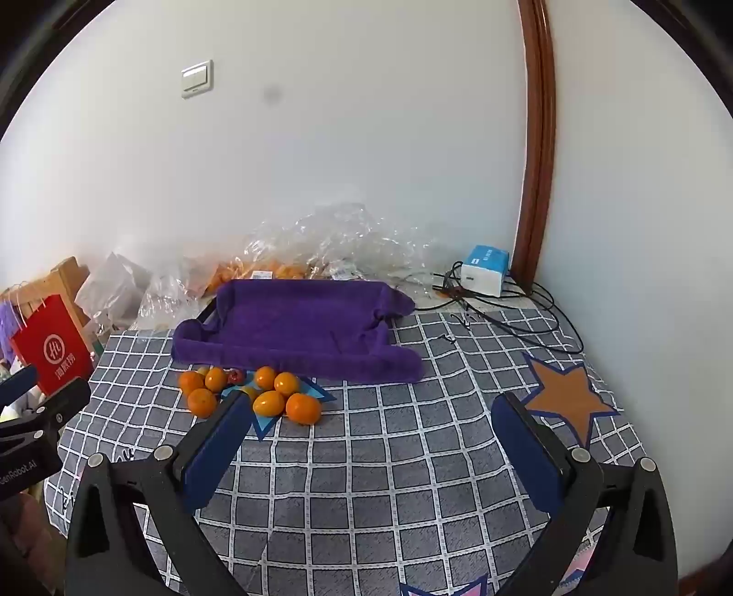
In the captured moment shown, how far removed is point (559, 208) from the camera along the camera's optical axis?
51.2 centimetres

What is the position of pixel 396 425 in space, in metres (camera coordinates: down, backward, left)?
(0.132, -0.312, -0.029)

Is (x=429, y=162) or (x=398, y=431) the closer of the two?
(x=398, y=431)

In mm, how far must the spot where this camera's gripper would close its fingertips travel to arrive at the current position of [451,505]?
196

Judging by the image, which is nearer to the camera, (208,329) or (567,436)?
(567,436)

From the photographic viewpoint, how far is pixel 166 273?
50.2 cm

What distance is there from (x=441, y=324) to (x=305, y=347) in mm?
223

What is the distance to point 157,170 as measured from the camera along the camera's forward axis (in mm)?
502

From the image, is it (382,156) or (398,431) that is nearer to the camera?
(398,431)

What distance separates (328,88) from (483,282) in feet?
1.74

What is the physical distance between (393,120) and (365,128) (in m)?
0.06

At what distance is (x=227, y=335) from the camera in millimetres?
440

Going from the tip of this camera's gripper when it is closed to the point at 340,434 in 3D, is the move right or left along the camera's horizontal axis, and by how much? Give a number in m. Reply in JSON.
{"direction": "left", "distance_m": 0.038}

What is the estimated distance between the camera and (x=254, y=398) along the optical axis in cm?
32.9

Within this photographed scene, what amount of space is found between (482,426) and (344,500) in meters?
0.18

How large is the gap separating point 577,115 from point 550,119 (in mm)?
81

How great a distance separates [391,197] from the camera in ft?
1.98

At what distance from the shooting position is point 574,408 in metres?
0.30

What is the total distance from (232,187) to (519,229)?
0.72m

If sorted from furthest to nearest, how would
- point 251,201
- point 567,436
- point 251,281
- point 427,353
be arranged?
point 251,201, point 251,281, point 427,353, point 567,436

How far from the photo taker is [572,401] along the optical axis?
31.1cm

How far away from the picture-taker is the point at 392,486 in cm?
24.5

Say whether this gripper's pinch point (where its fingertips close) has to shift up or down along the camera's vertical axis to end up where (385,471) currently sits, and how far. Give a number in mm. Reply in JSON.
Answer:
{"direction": "down", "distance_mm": 129}

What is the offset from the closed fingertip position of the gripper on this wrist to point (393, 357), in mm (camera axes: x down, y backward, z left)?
(23, -233, -27)

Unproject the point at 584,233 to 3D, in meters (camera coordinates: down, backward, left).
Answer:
(-0.161, -0.440, -0.433)

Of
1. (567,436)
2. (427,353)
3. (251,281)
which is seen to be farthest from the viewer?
(251,281)

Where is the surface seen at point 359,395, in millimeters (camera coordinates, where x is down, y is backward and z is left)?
(106, -351, 16)
